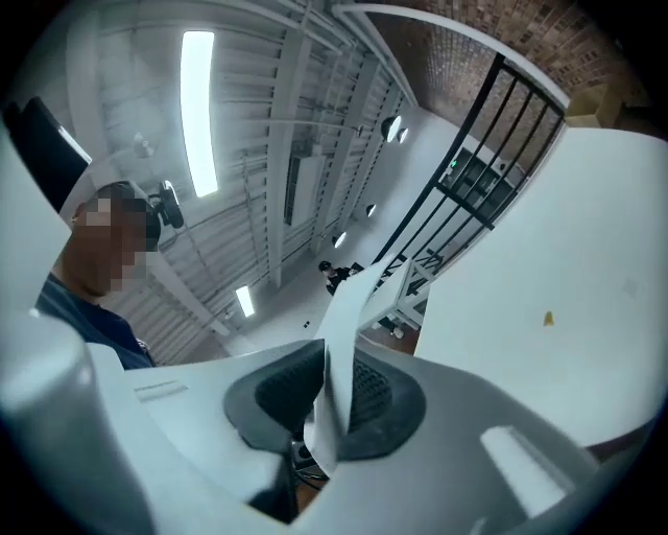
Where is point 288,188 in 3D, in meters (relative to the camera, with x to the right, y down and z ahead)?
(-0.704, -1.198, 2.355)

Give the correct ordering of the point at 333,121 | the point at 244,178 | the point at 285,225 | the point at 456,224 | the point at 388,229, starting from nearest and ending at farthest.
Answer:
the point at 244,178 < the point at 333,121 < the point at 285,225 < the point at 456,224 < the point at 388,229

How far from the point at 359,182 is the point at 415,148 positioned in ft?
7.201

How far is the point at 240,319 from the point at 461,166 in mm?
7750

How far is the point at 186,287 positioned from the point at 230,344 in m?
2.078

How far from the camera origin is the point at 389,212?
5.685 m

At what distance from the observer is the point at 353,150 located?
345.9 cm

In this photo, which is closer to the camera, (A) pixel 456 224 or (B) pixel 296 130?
(B) pixel 296 130

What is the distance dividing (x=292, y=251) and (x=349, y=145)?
2.903 metres

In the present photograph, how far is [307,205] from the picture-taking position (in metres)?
2.799

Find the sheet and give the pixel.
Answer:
(343, 312)

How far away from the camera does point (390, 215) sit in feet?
18.496

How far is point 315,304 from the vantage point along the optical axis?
430.3 cm

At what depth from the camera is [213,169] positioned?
88.4cm

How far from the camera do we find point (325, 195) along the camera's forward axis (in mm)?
3645

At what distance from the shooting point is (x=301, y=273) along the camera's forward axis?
4.612m

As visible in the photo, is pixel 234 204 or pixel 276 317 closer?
pixel 234 204

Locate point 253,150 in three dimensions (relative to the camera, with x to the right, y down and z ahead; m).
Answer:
(-0.961, -1.360, 1.559)
